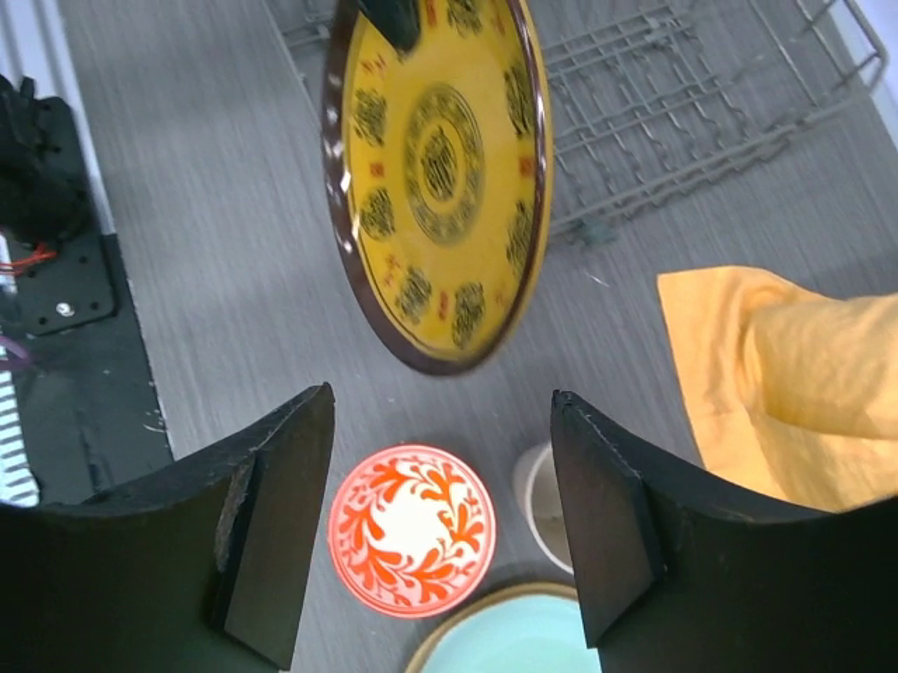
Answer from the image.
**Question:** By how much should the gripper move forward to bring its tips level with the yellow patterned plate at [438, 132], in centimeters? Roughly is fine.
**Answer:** About 10 cm along the axis.

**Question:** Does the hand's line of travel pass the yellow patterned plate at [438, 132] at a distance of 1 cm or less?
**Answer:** No

